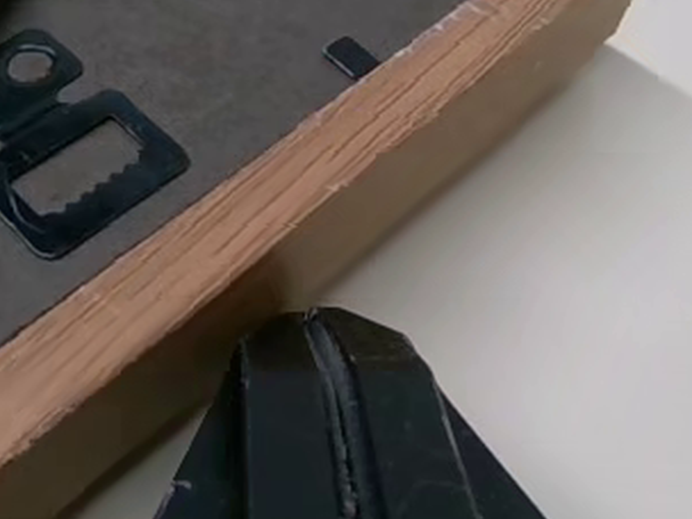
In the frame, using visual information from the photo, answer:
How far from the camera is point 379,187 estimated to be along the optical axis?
104 mm

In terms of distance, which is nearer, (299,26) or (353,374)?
(353,374)

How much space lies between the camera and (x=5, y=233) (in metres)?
0.090

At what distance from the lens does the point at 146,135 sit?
10.0 centimetres

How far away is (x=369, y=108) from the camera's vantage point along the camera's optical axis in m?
0.103

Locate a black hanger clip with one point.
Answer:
(73,162)

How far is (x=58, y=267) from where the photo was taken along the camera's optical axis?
0.288 ft

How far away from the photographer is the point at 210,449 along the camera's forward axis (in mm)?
73

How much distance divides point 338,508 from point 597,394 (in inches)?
2.49

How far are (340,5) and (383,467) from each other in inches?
2.79

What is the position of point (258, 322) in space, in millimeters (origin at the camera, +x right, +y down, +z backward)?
(-10, 7, -98)

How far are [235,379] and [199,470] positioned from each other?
0.039 ft

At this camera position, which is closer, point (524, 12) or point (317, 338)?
point (317, 338)

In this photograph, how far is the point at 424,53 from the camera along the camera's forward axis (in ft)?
0.367

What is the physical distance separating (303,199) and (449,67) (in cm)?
2.7

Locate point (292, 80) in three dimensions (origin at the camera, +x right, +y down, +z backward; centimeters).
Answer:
(-0.7, -2.1, -10.8)

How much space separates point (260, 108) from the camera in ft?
0.339
